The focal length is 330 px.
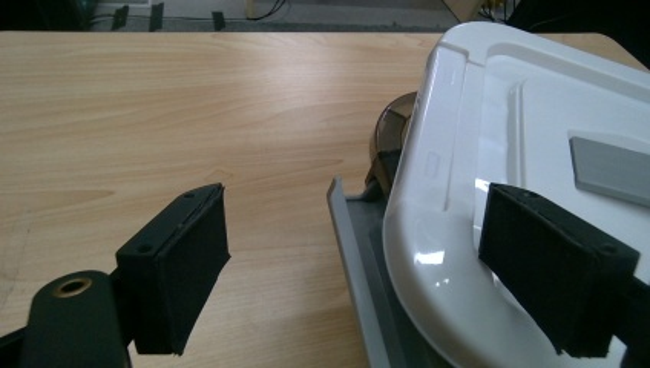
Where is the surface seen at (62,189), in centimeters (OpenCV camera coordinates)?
(-18.4, 0.4, 23.1)

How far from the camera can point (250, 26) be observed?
146.2 centimetres

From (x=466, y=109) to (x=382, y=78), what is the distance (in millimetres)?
244

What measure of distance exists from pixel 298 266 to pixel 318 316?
36 millimetres

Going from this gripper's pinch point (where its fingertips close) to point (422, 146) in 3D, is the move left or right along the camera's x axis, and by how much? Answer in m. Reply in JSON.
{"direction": "right", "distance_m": 0.025}

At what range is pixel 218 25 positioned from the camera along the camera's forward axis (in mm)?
1435

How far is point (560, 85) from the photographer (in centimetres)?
16.5

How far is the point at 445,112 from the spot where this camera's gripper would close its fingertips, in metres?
0.053

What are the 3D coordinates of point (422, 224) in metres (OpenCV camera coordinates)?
(0.029, 0.012, 0.099)

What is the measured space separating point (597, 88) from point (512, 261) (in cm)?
14.7

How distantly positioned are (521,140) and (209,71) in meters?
0.283

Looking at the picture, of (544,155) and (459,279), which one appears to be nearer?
(459,279)

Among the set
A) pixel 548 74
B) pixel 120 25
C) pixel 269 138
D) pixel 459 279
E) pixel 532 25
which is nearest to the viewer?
pixel 459 279

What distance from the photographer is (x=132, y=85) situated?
11.64 inches

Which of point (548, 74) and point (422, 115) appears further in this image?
point (548, 74)

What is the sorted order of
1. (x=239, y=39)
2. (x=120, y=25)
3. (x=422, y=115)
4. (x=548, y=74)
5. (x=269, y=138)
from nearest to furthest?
(x=422, y=115) < (x=548, y=74) < (x=269, y=138) < (x=239, y=39) < (x=120, y=25)

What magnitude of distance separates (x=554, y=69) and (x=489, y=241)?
0.132 m

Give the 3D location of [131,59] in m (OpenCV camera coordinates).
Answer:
(-0.185, -0.119, 0.314)

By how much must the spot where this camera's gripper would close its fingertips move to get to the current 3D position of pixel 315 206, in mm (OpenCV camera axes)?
(-17, 9, 143)

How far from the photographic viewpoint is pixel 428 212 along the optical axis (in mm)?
100

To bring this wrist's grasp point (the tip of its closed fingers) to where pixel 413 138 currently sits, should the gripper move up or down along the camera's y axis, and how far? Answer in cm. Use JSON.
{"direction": "up", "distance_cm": 2.4}

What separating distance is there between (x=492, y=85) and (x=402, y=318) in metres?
0.117

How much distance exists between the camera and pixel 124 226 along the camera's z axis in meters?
0.224

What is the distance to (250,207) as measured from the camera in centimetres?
24.7

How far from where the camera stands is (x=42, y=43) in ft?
1.004

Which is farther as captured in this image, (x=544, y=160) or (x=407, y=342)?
(x=544, y=160)

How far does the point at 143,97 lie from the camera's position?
11.42 inches
